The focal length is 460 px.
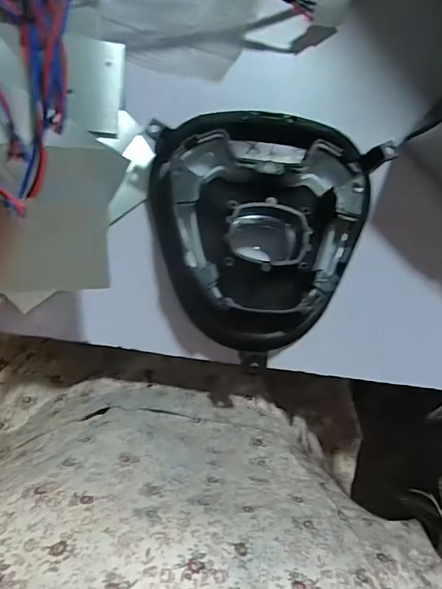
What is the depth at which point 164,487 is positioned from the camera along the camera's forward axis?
22.1 cm

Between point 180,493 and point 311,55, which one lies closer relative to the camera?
point 180,493

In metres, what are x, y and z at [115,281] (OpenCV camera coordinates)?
(-0.068, -0.009, 0.295)

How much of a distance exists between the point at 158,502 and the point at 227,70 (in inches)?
10.17

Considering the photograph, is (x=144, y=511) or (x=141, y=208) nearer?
(x=144, y=511)

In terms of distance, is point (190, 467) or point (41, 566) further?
point (190, 467)

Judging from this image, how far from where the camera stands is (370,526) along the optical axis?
0.772ft

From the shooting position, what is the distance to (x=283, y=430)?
32.6cm

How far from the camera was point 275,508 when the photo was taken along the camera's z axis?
22.1 cm

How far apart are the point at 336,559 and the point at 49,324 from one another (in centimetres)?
20.6

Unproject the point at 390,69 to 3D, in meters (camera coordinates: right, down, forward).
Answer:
(0.112, -0.150, 0.305)

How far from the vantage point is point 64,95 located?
0.868ft

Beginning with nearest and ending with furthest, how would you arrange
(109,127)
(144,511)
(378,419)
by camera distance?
(144,511) < (109,127) < (378,419)

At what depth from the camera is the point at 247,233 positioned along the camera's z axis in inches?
11.48

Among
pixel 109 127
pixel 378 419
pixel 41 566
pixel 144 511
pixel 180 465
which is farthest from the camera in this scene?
pixel 378 419

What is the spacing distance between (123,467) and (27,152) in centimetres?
18.0

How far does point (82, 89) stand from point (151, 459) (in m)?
0.214

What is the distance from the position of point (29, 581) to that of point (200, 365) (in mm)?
202

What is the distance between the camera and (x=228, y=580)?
17.8 cm

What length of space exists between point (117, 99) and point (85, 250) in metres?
0.094

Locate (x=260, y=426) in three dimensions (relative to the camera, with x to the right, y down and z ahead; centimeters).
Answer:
(2.7, 9.2, 31.7)

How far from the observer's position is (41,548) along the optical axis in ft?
0.576
